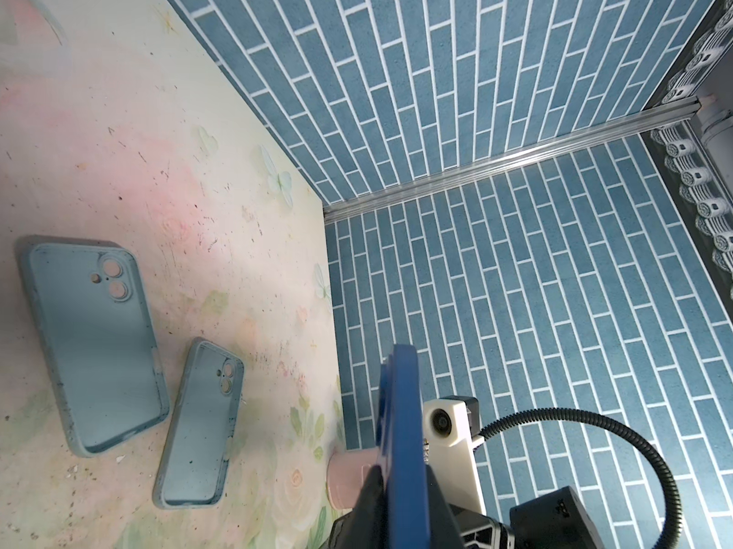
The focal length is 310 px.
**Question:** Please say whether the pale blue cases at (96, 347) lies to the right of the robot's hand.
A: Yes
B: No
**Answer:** B: No

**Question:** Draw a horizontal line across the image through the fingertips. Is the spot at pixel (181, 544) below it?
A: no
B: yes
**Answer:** B: yes

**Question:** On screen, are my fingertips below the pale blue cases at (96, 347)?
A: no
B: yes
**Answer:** B: yes

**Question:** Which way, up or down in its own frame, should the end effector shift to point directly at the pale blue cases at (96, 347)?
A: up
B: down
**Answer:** B: down

